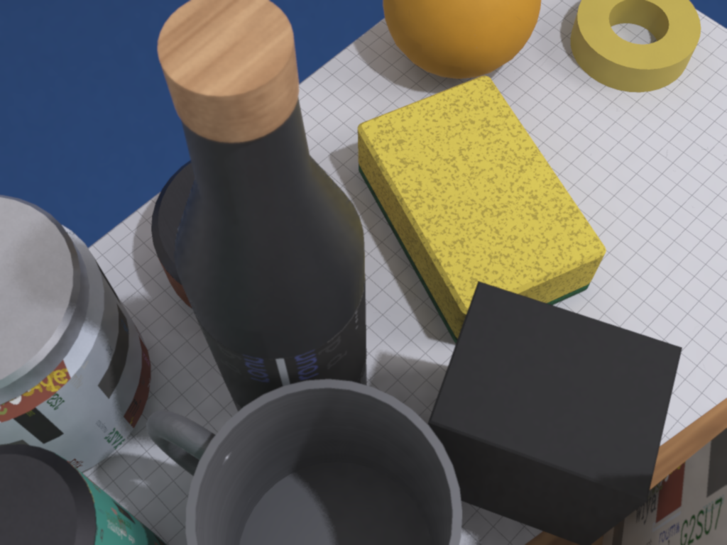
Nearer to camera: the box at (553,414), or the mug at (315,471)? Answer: The box, by the look of it.
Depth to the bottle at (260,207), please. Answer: About 22.8 centimeters.
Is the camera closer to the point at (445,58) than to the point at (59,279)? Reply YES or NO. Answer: NO
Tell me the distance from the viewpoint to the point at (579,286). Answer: I'd say 41.1 centimeters.
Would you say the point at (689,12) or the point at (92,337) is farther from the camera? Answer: the point at (689,12)
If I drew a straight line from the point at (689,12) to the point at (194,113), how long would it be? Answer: It's about 36.7 centimeters.
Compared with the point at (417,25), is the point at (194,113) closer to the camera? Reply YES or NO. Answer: YES
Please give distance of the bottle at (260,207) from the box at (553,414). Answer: ~13.3 centimeters
